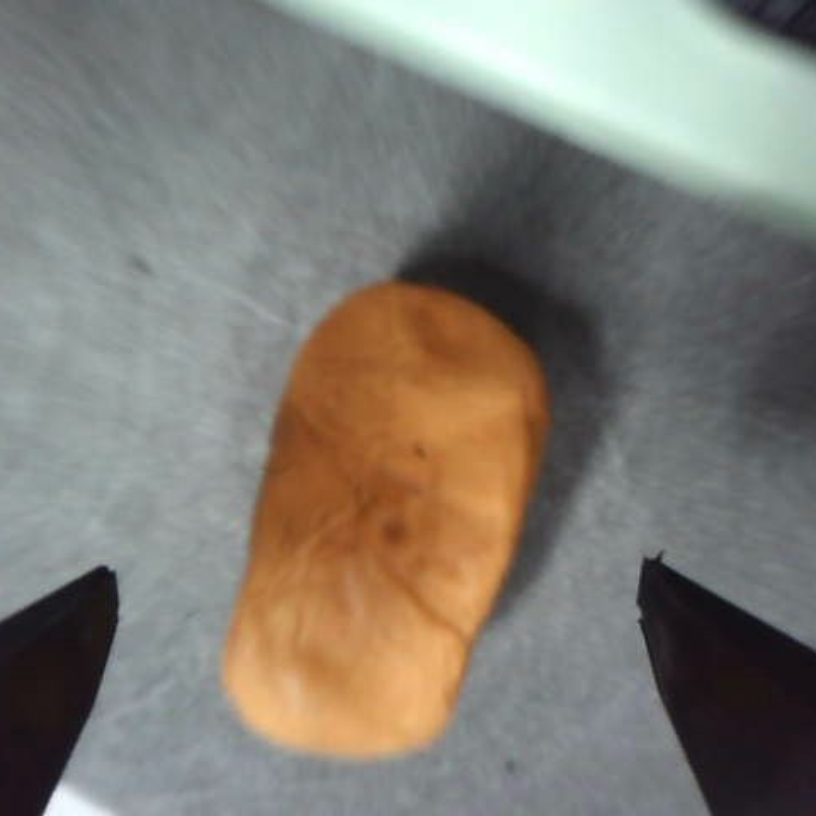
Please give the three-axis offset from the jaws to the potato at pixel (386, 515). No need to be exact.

Right: 1 mm, up: 8 mm and forward: 9 mm.

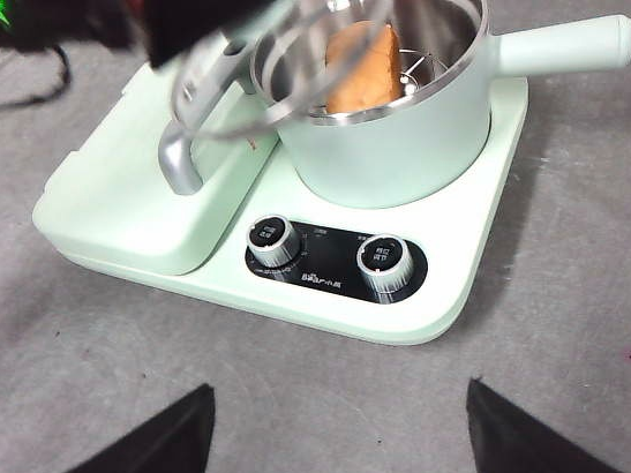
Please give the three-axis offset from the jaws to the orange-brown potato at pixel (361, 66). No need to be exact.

Right: 15 mm, up: 76 mm and forward: 274 mm.

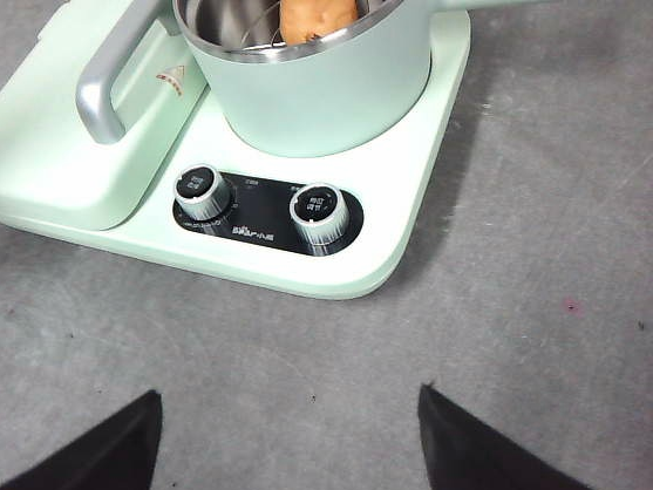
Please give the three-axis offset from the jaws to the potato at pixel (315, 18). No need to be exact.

Right: 17 mm, up: 104 mm and forward: 259 mm.

